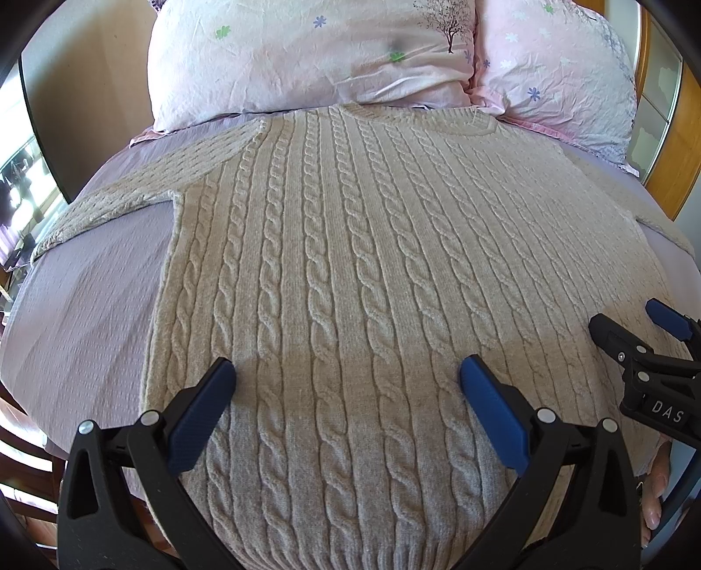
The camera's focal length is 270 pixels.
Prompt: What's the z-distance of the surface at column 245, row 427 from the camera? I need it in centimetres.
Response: 9.7 centimeters.

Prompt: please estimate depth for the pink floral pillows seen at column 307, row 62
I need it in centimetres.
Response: 25.2 centimeters.

